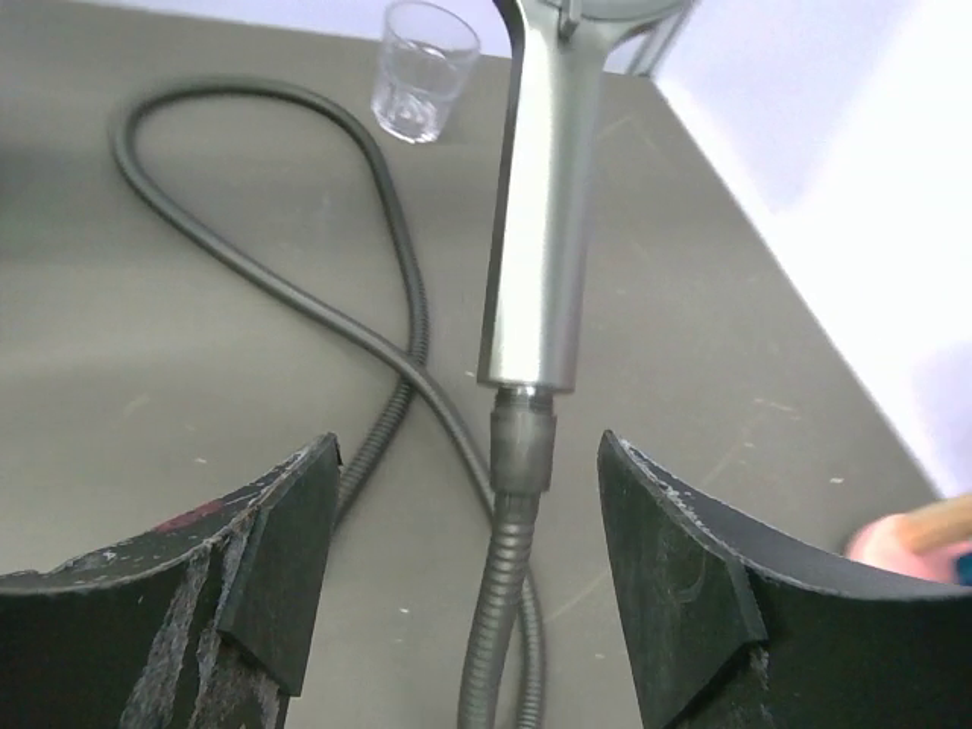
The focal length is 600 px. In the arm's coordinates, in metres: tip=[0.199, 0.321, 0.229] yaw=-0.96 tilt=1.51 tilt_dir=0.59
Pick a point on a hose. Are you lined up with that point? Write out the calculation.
Hose: at (406, 363)
Where the gripper would land if lowered straight down: (327, 632)
Offset right in the picture ≈ 0.023 m
Offset up in the picture ≈ 0.164 m
Picture right, in the arm's axes = (cos(yaw), sin(yaw)) = (cos(-0.96), sin(-0.96)) = (0.574, -0.819)
Picture up, in the arm's axes = (-sin(yaw), cos(yaw)) = (0.819, 0.574)
Move = offset right * picture right + offset up * picture up = 0.023 * (0.574, -0.819) + 0.164 * (0.819, 0.574) = (0.148, 0.075) m
Goal = tip + move = (0.199, 0.321) + (0.148, 0.075) = (0.347, 0.396) m
Distance to move = sqrt(0.148^2 + 0.075^2) = 0.166 m
Lined up (within 0.02 m)? 0.166 >= 0.02, so no
